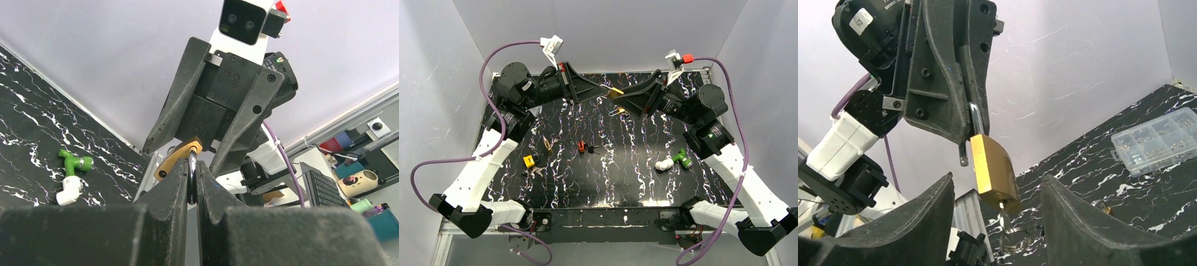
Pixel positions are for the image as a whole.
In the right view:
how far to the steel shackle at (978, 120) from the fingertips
About 33mm.
